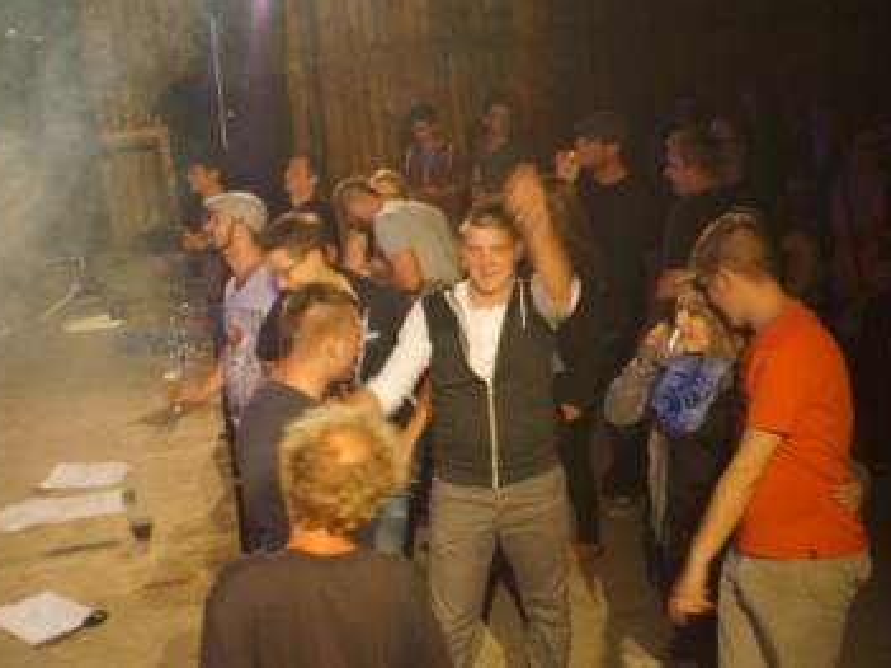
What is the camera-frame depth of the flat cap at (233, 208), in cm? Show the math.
Opposite edges: (203, 199), (265, 227)
Actual span parallel to the image plane ≈ 24.6 cm
Span in the image = √((265 - 203)² + (227 - 199)²) = 68 px
Focal length ≈ 1330 px
Distance from the camera = focal length × actual span / span in the image = 1330 × 24.6 / 68 = 481.1 cm
